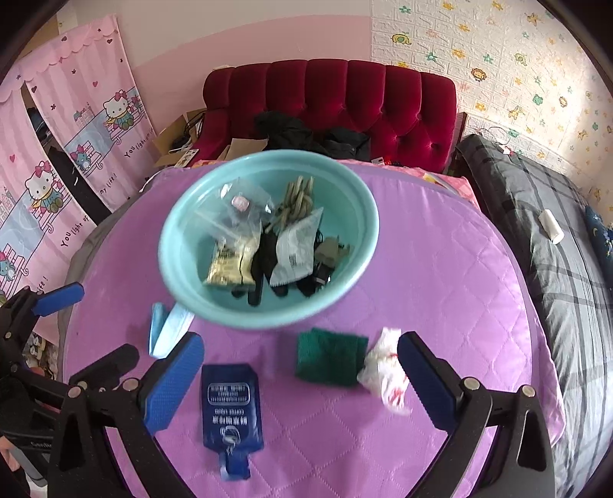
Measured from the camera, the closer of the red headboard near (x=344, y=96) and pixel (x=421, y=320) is pixel (x=421, y=320).
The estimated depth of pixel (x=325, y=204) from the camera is 34.7cm.
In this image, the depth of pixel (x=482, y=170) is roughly 81.7cm.
